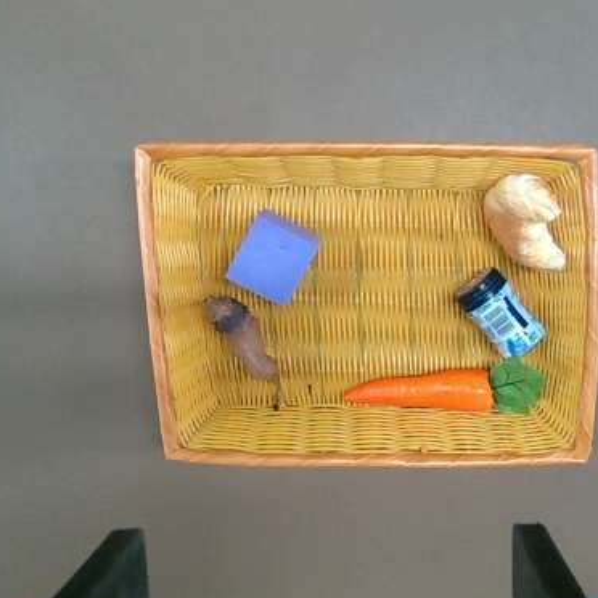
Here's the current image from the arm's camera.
A case fits the yellow basket @ [396, 216] snugly. Would there be room to spare if the purple block @ [278, 249] were put in it instead?
1: yes 2: no
1
If the yellow basket @ [396, 216] were slid straight up to the top edge of the photo, would it still be in the left half?
1: no 2: yes
1
